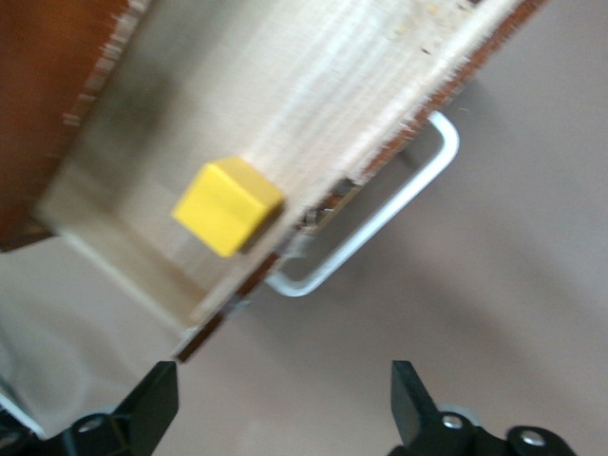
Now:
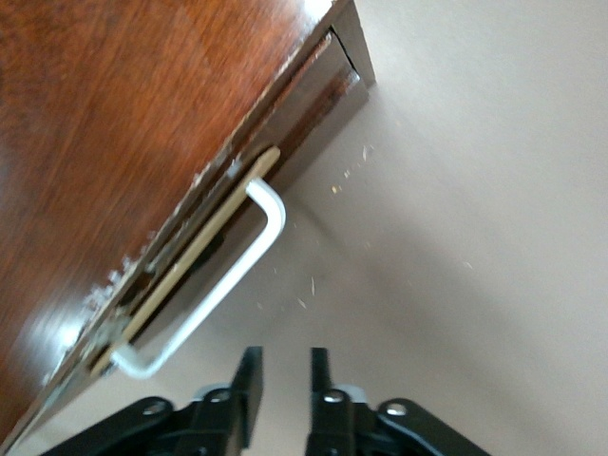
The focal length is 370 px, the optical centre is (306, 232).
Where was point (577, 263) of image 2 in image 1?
[564, 96]
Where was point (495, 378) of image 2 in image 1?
[485, 223]
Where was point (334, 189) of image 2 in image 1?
hidden
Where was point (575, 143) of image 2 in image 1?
out of view
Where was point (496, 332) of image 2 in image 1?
[487, 175]
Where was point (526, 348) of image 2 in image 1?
[515, 188]
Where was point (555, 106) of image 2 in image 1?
out of view
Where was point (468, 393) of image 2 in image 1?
[460, 241]
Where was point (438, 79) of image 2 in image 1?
out of view
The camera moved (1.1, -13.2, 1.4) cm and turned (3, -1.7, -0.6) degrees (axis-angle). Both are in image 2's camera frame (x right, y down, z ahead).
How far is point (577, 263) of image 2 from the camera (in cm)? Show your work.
Same point in image 1: (564, 96)
Lens distortion: small
Without the rotation = (564, 96) rotated by (-3, 1.7, 0.6) degrees = (577, 118)
Disparity in y = 118 - 263 = -145 px
Pixels from centre = 118 - 232 = -114 px
Depth = (focal length × move down - pixels from centre × move ahead) / disparity = (370 × (-13.2) - (-114) × 1.4) / (-145) = (-4884 - (-159.6)) / (-145) = -4724.4 / (-145) = 32.6 cm
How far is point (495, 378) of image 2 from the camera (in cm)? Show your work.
Same point in image 1: (485, 223)
Lens distortion: small
Without the rotation = (485, 223) rotated by (-3, 1.7, 0.6) degrees = (499, 244)
Disparity in y = 244 - 378 = -134 px
Pixels from centre = 244 - 232 = 12 px
Depth = (focal length × move down - pixels from centre × move ahead) / disparity = (370 × (-13.2) - 12 × 1.4) / (-134) = (-4884 - 16.8) / (-134) = -4900.8 / (-134) = 36.6 cm
